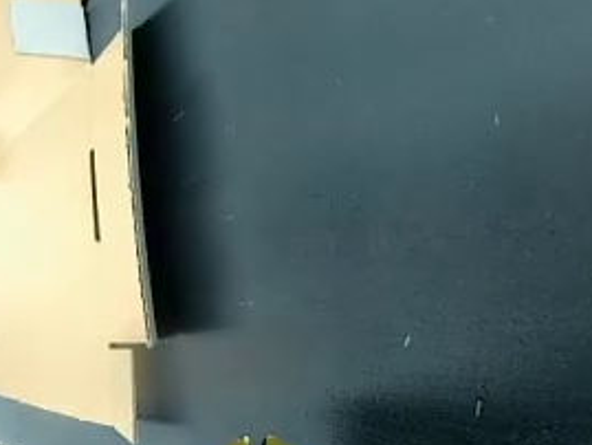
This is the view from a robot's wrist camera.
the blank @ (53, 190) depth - 229 mm.
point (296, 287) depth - 137 mm.
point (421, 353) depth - 113 mm.
